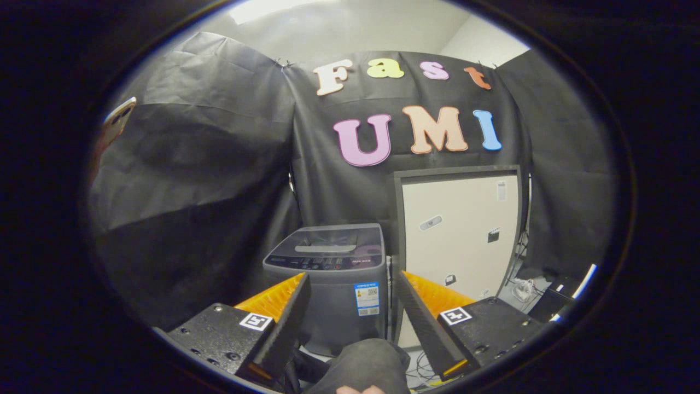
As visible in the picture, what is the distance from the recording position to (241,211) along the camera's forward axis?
19.30 inches

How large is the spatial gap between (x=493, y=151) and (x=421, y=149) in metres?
0.379

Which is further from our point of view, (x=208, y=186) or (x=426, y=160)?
(x=426, y=160)

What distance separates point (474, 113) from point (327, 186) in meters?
0.779

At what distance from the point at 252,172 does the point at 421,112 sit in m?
0.680

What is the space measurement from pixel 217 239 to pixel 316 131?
574 mm

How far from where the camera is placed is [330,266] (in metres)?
0.452

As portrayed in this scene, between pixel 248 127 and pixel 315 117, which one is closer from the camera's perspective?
pixel 248 127

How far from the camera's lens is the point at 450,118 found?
57.9cm

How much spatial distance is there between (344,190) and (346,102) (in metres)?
0.419

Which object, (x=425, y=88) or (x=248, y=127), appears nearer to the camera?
(x=248, y=127)

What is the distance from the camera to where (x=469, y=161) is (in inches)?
24.40

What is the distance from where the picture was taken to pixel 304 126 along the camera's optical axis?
2.153 ft

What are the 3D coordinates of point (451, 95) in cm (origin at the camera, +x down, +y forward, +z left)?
(-55.9, 56.8, -43.9)

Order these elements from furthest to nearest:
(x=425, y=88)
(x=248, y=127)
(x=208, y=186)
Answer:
1. (x=425, y=88)
2. (x=248, y=127)
3. (x=208, y=186)

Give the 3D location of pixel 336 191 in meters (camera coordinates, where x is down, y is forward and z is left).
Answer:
(-0.058, 0.695, 0.069)

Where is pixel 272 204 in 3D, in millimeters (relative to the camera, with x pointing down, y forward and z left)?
(1, 649, 320)

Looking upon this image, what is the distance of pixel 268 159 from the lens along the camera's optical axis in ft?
1.989

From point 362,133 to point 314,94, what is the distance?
0.308 m

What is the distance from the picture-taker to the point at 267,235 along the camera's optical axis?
60.8 centimetres

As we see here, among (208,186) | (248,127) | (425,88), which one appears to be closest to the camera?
(208,186)

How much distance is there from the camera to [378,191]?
0.676m

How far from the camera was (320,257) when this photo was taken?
1.583 feet
